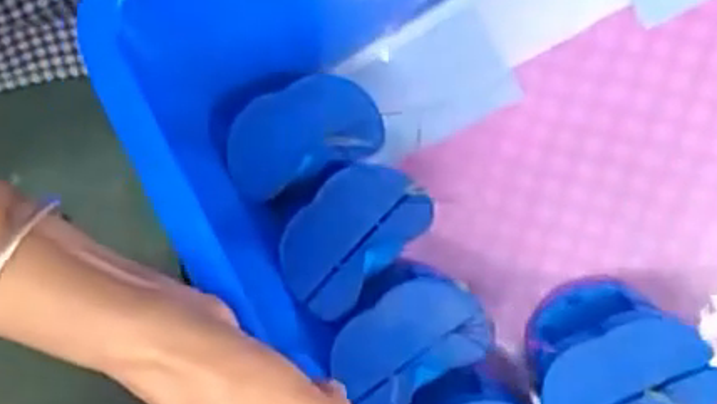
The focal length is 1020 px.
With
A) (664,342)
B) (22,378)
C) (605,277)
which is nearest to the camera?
(664,342)

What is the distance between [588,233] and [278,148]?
0.202m

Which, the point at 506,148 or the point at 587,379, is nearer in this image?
the point at 587,379

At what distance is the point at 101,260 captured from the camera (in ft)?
1.275

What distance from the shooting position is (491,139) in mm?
674

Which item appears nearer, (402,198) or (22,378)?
(402,198)

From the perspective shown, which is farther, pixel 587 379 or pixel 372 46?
pixel 372 46

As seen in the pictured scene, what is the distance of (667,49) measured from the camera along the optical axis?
2.133 ft

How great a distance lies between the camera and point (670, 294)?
65.4 centimetres

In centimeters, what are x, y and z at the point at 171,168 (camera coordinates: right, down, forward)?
(-8.3, -1.5, 44.4)

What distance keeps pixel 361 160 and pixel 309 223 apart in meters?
0.050

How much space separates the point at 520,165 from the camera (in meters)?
0.667

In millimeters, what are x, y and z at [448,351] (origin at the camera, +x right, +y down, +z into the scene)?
(50, 85, 600)

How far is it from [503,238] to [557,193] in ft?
0.145

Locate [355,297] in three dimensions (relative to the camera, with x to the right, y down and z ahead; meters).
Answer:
(-0.002, 0.057, 0.612)

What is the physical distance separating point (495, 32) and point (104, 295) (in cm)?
38.2

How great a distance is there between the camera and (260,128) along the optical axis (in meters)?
0.633

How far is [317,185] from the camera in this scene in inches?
24.53

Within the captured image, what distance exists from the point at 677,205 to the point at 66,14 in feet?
1.353

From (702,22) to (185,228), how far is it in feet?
1.207

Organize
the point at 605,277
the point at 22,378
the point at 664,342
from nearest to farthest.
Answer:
1. the point at 664,342
2. the point at 605,277
3. the point at 22,378

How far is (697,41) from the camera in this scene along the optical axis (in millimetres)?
644

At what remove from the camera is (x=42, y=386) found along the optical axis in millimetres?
1200
